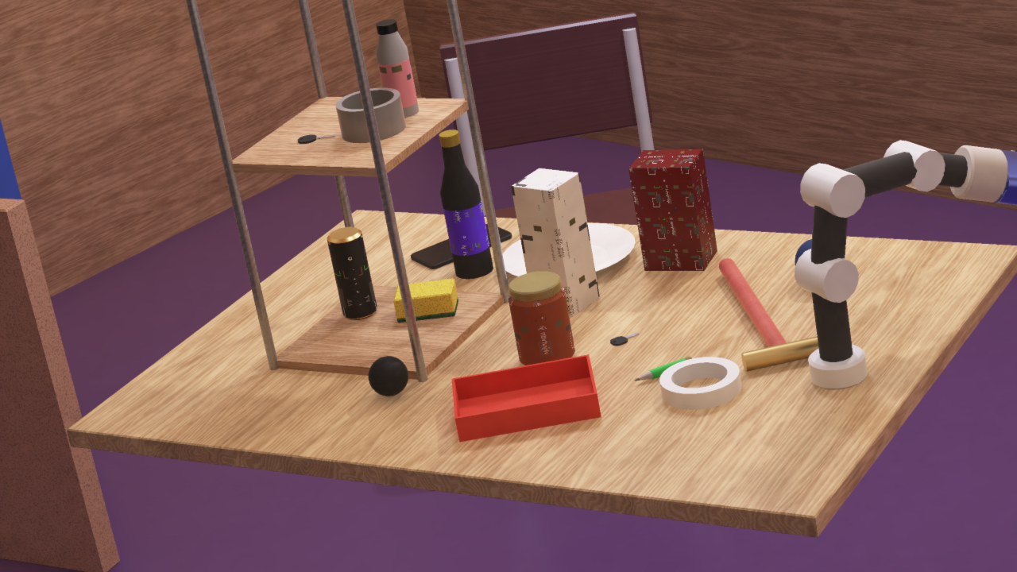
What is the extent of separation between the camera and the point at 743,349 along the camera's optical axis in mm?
3350

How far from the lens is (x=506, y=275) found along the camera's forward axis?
11.883 feet

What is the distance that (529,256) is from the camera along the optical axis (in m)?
3.548

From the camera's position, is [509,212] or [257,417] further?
[509,212]

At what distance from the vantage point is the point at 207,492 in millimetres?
5261

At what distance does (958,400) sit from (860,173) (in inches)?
79.42

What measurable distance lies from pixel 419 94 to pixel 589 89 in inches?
88.67

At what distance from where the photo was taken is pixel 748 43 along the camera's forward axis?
631.6 cm

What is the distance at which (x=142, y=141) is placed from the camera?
6.600 meters

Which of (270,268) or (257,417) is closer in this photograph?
(257,417)

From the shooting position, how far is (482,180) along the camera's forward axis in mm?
3554

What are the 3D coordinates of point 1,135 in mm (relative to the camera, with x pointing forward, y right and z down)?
(5316, -1117, -332)

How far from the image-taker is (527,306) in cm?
335.8

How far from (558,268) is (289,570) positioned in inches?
61.99

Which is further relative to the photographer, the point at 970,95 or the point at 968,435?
the point at 970,95

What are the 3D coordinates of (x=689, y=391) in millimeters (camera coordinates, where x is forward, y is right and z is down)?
(3207, 240, 140)

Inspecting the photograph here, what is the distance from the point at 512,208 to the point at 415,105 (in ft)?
5.758

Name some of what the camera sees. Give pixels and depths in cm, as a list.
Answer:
- ball (388, 376): 336.9 cm
- key (311, 138): 345.7 cm
